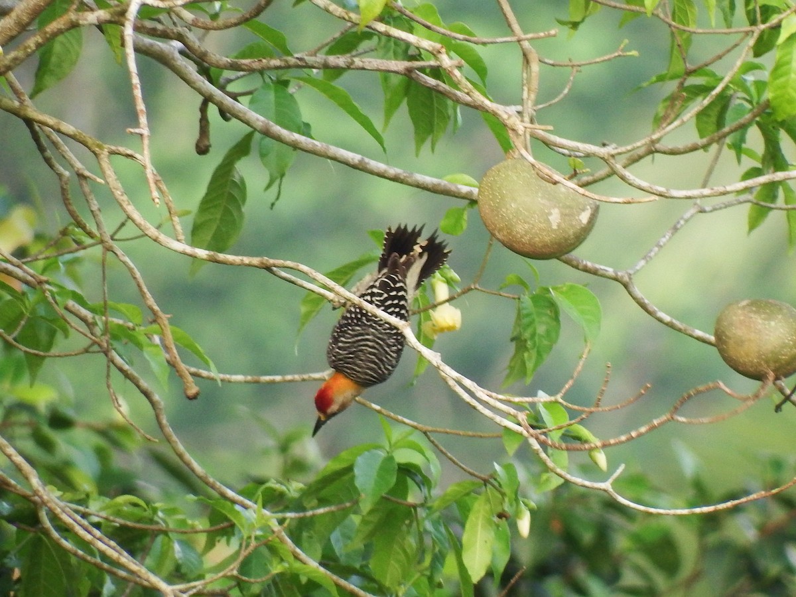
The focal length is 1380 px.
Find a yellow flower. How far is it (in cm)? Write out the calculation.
Pixel: (442, 311)
Opposite edges: (441, 276), (442, 331)
Size in pixels = √((442 - 441)² + (331 - 276)²) = 55 px
Physical size ≈ 4.9 cm
Distance = focal length × physical size / size in pixels = 1380 × 4.9 / 55 = 122.9 cm
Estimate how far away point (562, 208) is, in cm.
89.4
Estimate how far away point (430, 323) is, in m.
1.23
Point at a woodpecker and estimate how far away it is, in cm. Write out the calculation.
Pixel: (369, 333)
Opposite edges: (314, 434), (422, 226)
Size in pixels = √((422 - 314)² + (434 - 226)²) = 234 px
Physical size ≈ 24.5 cm
Distance = focal length × physical size / size in pixels = 1380 × 24.5 / 234 = 144.5 cm
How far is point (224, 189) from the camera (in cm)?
114.6
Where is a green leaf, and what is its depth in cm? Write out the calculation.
Pixel: (221, 203)
Opposite edges: (194, 272), (243, 135)
Size in pixels = √((243 - 194)² + (272 - 135)²) = 145 px
Physical size ≈ 12.1 cm
Distance = focal length × physical size / size in pixels = 1380 × 12.1 / 145 = 115.2 cm
